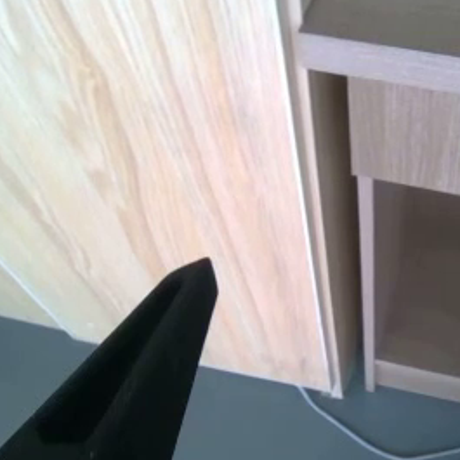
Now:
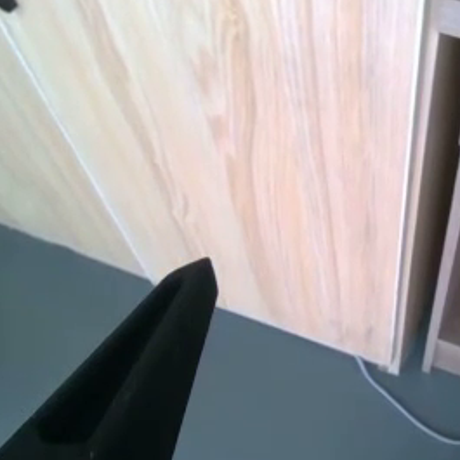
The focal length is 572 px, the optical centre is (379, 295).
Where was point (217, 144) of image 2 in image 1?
[104, 197]
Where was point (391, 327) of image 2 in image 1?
[323, 355]
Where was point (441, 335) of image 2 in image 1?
[378, 356]
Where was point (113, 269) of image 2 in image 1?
[30, 327]
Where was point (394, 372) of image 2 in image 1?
[338, 396]
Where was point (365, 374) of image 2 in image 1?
[309, 401]
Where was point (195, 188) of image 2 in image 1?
[92, 242]
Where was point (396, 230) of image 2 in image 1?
[306, 264]
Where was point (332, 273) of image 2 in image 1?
[252, 310]
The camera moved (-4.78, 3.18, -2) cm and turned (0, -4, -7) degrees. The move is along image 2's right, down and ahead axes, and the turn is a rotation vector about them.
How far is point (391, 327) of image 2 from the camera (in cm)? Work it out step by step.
In image 1: (323, 355)
Lens distortion: small
With the camera's turn undone = (323, 355) rotated by (0, 4, 7) degrees = (356, 350)
Parallax in x = 356 - 391 = -35 px
Pixels from centre = 356 - 379 = -23 px
Depth = (focal length * move right - pixels from centre * move ahead) / parallax = (572 * (-4.78) - (-23) * (-2)) / (-35) = (-2734.16 - 46) / (-35) = -2780.16 / (-35) = 79.4 cm
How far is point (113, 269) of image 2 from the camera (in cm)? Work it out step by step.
In image 1: (30, 327)
Lens distortion: small
With the camera's turn undone = (30, 327) rotated by (0, 4, 7) degrees = (81, 287)
Parallax in x = 81 - 113 = -32 px
Pixels from centre = 81 - 379 = -298 px
Depth = (focal length * move right - pixels from centre * move ahead) / parallax = (572 * (-4.78) - (-298) * (-2)) / (-32) = (-2734.16 - 596) / (-32) = -3330.16 / (-32) = 104.1 cm
